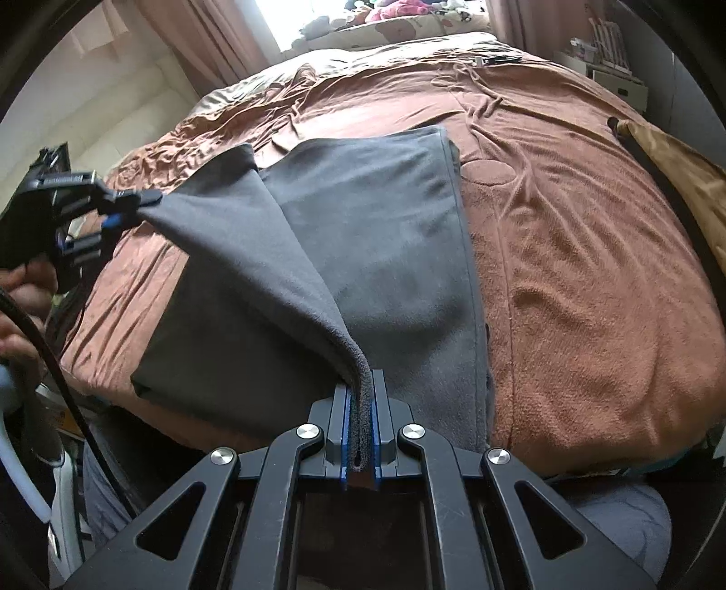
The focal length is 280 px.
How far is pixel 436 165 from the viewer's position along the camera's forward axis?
0.776ft

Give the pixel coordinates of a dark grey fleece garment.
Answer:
(389, 253)

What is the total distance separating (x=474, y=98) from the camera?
36.8 cm

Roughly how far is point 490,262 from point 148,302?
0.402 metres

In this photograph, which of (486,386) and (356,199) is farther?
(356,199)

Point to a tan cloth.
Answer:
(681,172)

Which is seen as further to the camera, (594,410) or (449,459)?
(594,410)

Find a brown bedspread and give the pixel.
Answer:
[590,272]

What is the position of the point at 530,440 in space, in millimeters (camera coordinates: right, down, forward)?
(87, 69, 121)

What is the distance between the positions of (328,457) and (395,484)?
19 millimetres

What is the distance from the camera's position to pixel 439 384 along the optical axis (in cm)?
13.7

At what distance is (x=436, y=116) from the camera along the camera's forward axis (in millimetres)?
337

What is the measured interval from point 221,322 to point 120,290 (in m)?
0.348

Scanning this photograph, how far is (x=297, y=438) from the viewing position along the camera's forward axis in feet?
0.230

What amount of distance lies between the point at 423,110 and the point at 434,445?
0.474 meters

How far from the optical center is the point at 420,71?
467mm

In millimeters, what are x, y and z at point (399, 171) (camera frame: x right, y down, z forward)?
(36, -128, 255)

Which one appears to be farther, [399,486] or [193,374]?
[193,374]

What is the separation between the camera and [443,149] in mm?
247

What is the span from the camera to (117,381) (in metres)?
0.256
